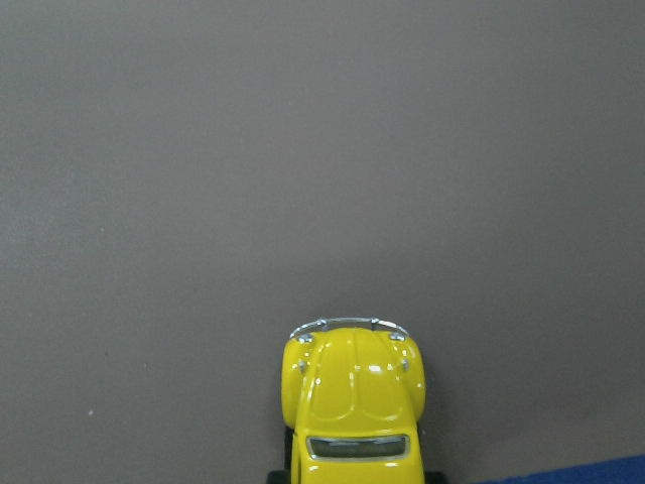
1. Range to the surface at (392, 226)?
19.6 centimetres
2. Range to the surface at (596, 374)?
17.7 centimetres
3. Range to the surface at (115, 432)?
16.5 centimetres
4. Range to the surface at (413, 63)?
22.7 centimetres
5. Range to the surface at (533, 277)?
19.0 centimetres
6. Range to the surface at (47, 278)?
18.3 centimetres
